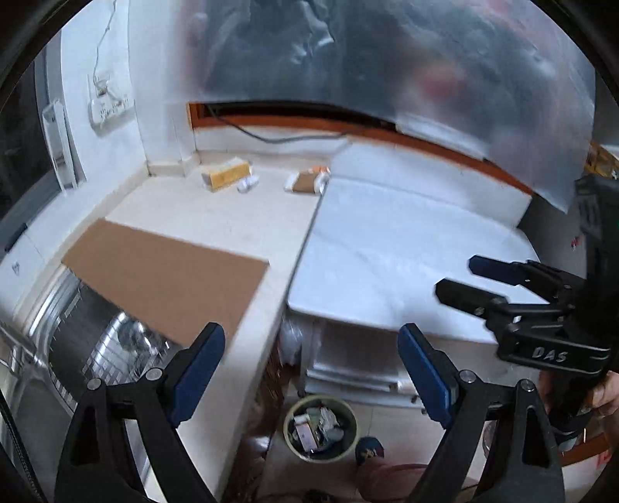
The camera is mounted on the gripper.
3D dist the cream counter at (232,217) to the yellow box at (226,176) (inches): 6
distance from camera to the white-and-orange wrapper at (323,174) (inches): 20
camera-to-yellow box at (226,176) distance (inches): 21
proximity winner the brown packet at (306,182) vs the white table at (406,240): white table
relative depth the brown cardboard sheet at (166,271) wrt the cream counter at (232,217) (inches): -4
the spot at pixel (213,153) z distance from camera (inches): 25
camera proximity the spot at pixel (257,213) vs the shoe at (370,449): spot at pixel (257,213)
